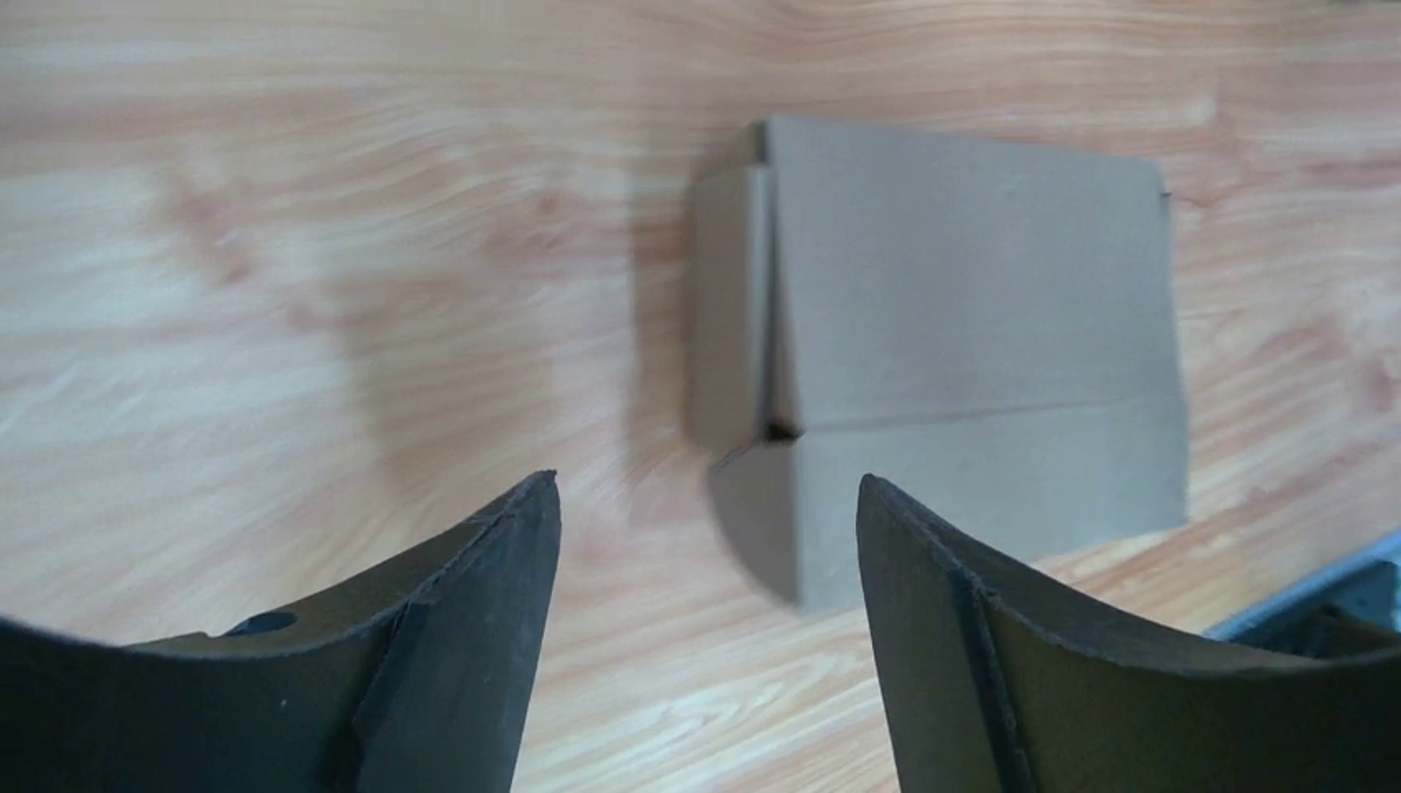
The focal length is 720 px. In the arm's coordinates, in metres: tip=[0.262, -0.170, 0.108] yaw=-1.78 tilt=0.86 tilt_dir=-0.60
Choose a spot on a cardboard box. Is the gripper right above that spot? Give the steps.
Cardboard box: pixel (935, 322)
Where the gripper would land: (583, 422)
Offset right in the image ≈ 0.093 m
Offset up in the image ≈ 0.035 m
Image right, in the arm's axes = (cos(yaw), sin(yaw)) = (cos(-1.78), sin(-1.78)) = (-0.208, -0.978)
Image up, in the arm's axes = (-sin(yaw), cos(yaw)) = (0.978, -0.208)
Move = offset right × image right + offset up × image up = 0.093 × (-0.208, -0.978) + 0.035 × (0.978, -0.208) = (0.015, -0.098) m
New position = tip + move = (0.262, -0.170) + (0.015, -0.098) = (0.277, -0.268) m
Length of the move = √(0.015² + (-0.098)²) = 0.099 m
Lined up (within 0.02 m)? 0.099 ≥ 0.02, so no
